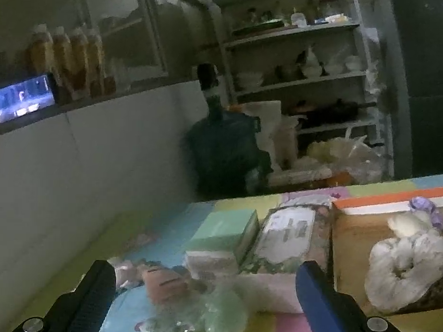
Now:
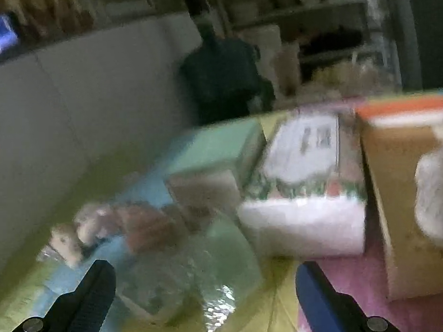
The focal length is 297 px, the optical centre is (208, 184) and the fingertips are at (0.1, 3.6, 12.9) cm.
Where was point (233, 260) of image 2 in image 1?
[231, 311]
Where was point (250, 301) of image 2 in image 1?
out of view
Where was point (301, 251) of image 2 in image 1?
[279, 308]
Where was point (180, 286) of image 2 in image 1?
[192, 327]
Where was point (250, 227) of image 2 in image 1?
[243, 290]
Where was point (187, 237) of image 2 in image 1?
[197, 294]
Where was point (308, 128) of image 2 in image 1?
[291, 219]
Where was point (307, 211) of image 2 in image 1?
[284, 282]
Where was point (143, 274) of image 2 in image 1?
[163, 317]
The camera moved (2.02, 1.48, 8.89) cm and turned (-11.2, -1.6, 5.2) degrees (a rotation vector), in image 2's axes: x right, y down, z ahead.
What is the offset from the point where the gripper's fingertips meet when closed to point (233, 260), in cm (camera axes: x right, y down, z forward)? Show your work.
In image 1: (231, 311)
Lens distortion: too large to triangulate
Depth ≈ 17.8 cm
Right of the camera ≈ 1.6 cm
Down from the camera ≈ 4.7 cm
Offset = (right, down, depth) - fingertips = (1.6, 4.7, 17.8) - (0.1, 3.6, 12.9) = (1.5, 1.1, 4.9) cm
Would closing now pinch that exact spot? no
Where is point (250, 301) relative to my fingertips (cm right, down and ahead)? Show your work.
In image 1: out of view, so can't triangulate
Depth ≈ 18.8 cm
Right of the camera ≈ 2.9 cm
Down from the camera ≈ 7.9 cm
Offset = (right, down, depth) - fingertips = (2.9, 7.9, 18.8) - (0.1, 3.6, 12.9) = (2.8, 4.3, 5.9) cm
Would closing now pinch that exact spot? no
